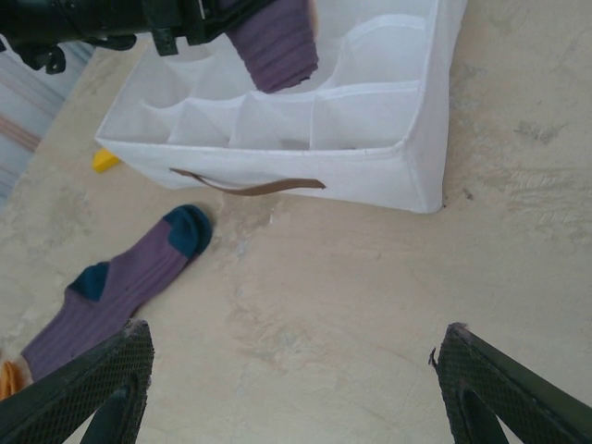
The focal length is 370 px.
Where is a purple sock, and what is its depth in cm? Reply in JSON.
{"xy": [109, 290], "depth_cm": 40.9}
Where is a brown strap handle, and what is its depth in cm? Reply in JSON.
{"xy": [287, 184], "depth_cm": 31.2}
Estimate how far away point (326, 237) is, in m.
0.336
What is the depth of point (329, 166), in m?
0.256
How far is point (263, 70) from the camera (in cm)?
29.3
